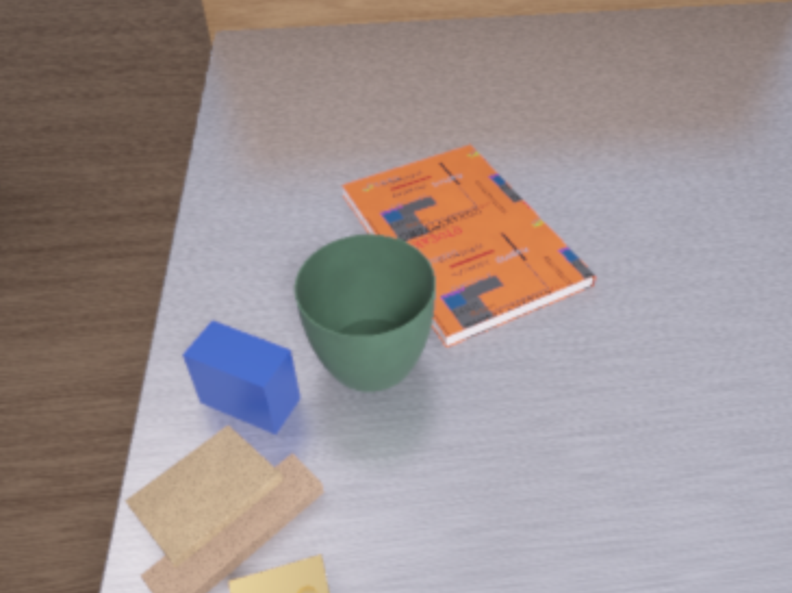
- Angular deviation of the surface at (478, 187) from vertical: 90°
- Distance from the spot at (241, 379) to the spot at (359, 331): 14.3cm
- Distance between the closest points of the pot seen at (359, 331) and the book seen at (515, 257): 1.6cm
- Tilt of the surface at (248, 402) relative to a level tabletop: 90°
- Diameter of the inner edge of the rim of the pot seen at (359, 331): 11.3cm
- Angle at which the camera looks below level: 48°
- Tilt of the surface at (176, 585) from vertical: 90°
